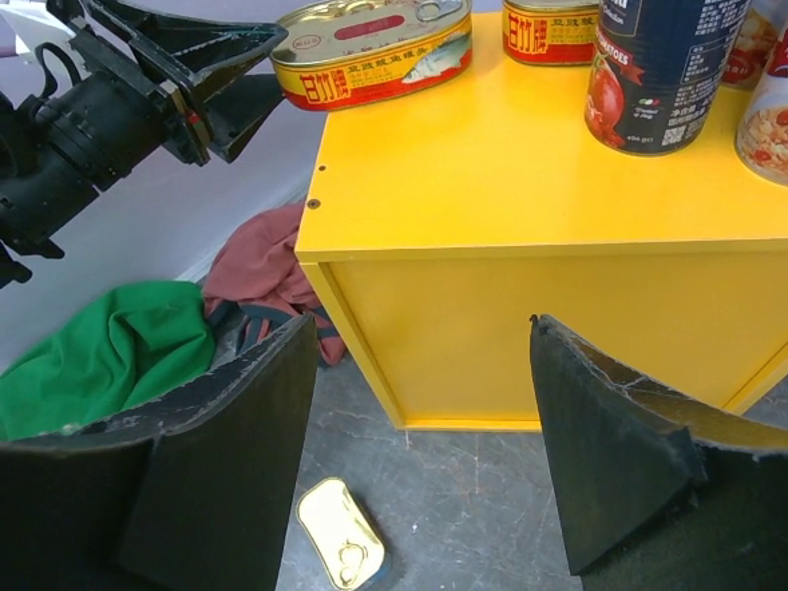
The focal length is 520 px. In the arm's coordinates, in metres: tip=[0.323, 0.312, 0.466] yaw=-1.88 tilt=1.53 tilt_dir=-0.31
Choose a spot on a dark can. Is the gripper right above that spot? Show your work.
Dark can: pixel (673, 6)
Spot straight below the gripper: (479, 563)
Error right in the image ≈ 0.117 m
Error up in the image ≈ 0.166 m
Image right, in the arm's axes = (cos(yaw), sin(yaw)) = (cos(-1.88), sin(-1.88)) = (-0.304, -0.953)
Image up, in the arm's axes = (-sin(yaw), cos(yaw)) = (0.953, -0.304)
Move = error right × image right + error up × image up = 0.117 × (-0.304, -0.953) + 0.166 × (0.953, -0.304) = (0.123, -0.162) m
Goal = tip + move = (0.323, 0.312) + (0.123, -0.162) = (0.446, 0.150) m
Length of the move = √(0.123² + (-0.162)²) = 0.203 m
Lined up (within 0.02 m)? 0.203 ≥ 0.02, so no
